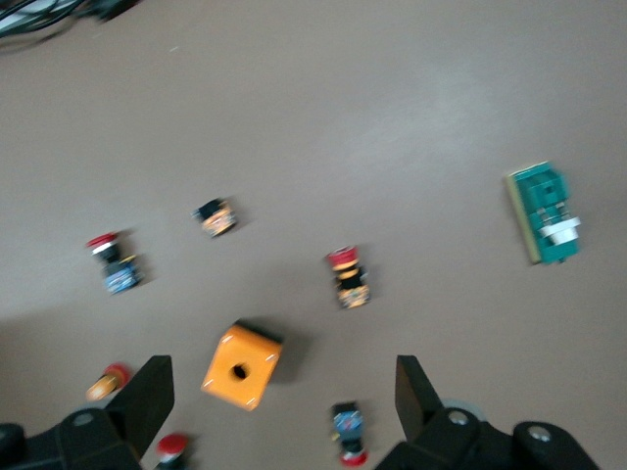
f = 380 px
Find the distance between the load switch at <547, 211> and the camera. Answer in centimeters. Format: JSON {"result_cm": 45.5}
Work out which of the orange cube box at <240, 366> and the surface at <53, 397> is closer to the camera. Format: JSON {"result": "orange cube box at <240, 366>"}
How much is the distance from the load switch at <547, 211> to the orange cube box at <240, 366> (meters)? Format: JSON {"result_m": 0.423}
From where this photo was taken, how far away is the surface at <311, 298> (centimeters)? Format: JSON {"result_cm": 51.7}
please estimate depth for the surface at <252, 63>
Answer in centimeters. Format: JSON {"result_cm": 48.8}
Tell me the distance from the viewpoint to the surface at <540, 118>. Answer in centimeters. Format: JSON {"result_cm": 47.6}
